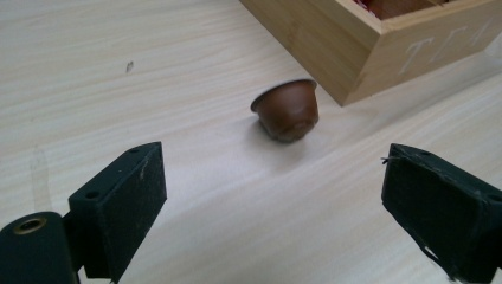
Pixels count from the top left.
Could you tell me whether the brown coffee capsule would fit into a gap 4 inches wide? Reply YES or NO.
YES
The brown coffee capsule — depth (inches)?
7.1 inches
